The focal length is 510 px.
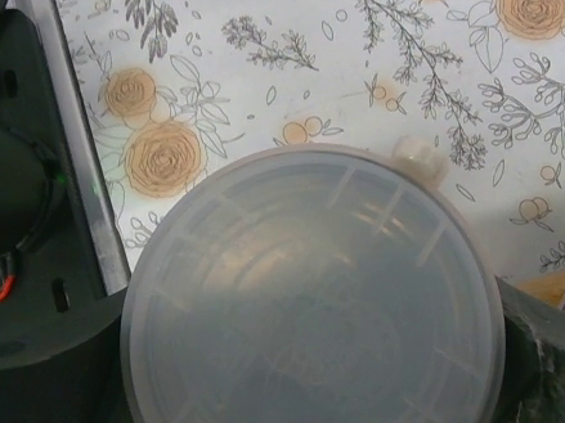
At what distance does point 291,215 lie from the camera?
0.281ft

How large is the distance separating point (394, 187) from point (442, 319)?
2.3cm

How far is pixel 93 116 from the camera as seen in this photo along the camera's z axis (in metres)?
0.26

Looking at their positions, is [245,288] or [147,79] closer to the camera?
[245,288]

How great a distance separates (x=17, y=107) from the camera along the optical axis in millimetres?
258

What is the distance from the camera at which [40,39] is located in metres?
0.27

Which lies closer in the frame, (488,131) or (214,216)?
(214,216)

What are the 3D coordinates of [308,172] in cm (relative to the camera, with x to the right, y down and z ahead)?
(0.5, -0.7, 8.6)

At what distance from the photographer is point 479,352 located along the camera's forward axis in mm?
80

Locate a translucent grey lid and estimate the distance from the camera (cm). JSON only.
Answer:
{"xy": [313, 324], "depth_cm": 8.3}

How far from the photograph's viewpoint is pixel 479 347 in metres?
0.08

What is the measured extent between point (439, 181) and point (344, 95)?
6.8cm

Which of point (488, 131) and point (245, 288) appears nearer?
point (245, 288)

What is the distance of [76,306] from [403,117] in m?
0.17

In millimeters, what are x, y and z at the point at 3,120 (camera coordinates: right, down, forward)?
(-138, -45, 258)

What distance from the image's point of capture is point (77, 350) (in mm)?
78

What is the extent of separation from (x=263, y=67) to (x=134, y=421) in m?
0.20

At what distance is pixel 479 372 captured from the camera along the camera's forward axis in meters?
0.08
